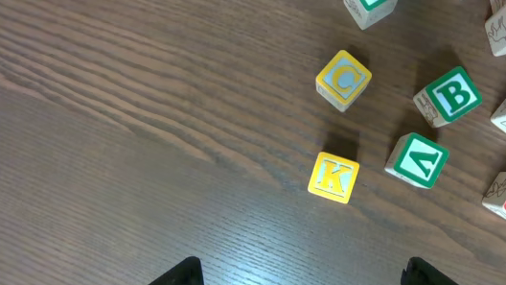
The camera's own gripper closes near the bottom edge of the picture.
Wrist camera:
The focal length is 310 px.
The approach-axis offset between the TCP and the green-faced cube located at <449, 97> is 14.4 cm.
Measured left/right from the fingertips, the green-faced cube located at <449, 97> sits 10.4 cm right.
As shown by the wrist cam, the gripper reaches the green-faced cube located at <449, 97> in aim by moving up.
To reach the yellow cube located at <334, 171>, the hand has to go right.
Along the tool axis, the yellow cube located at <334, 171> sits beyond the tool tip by 12.5 cm.
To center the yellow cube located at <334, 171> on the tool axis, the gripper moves 2.5 cm right and 2.8 cm down.
